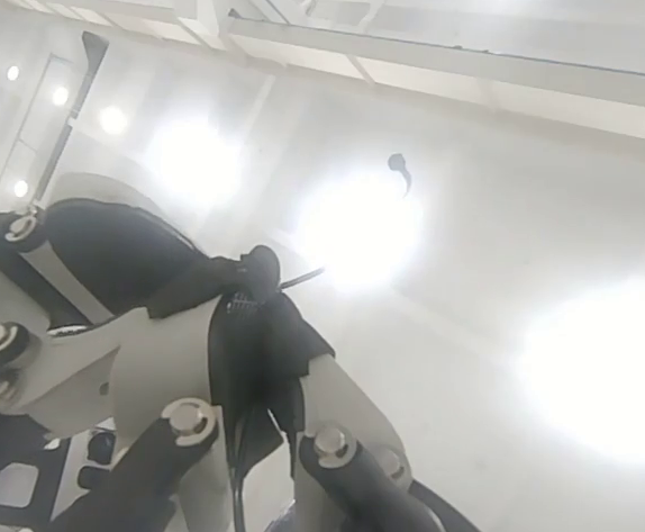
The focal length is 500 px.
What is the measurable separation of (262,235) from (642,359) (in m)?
3.29

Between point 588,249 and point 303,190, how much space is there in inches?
96.61

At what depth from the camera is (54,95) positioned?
249.76 inches

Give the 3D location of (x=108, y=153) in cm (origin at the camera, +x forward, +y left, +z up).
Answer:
(599.3, 263.3, 132.9)

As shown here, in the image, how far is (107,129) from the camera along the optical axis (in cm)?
613.4

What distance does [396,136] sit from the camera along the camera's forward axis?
462.3 cm

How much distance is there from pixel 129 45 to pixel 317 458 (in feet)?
23.57

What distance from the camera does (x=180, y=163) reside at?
5.62m

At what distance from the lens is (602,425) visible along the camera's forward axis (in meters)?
3.75

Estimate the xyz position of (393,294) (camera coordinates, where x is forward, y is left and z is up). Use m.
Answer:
(4.507, -0.600, -0.280)

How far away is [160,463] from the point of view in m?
0.08

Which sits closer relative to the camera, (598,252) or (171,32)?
(598,252)

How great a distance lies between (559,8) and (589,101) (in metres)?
0.73

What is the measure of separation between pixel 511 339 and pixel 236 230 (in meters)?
2.82

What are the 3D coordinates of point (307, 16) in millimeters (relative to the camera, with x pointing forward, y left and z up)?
(5158, 194, 2381)

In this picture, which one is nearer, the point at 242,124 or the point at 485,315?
the point at 485,315

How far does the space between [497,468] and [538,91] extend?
110.82 inches

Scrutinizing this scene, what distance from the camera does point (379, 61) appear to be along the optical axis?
4351 mm

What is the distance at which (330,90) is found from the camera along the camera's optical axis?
5.01 meters

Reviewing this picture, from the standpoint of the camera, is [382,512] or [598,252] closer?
[382,512]

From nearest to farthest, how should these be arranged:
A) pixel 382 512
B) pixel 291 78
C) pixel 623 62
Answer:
pixel 382 512
pixel 623 62
pixel 291 78

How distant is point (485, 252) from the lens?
4183 mm

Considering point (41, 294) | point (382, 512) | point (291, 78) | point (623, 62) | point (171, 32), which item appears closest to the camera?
point (382, 512)
